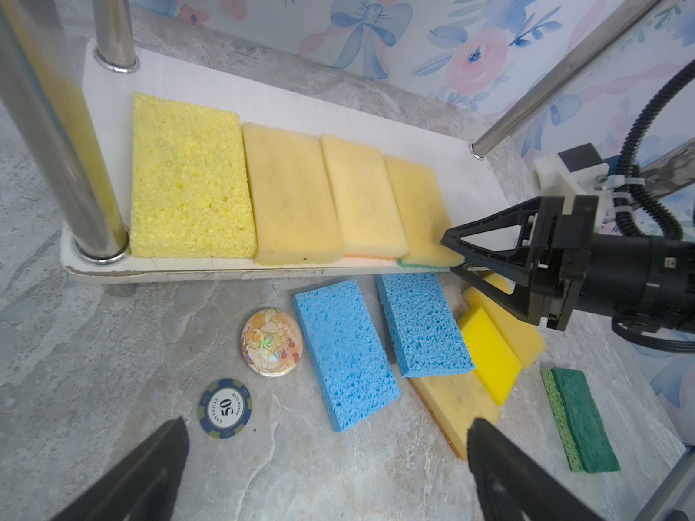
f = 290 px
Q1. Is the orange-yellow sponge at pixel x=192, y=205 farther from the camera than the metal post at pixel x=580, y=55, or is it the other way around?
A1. metal post

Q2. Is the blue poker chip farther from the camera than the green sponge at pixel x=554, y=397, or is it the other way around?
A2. green sponge

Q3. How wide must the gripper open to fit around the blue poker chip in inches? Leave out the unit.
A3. 1.6

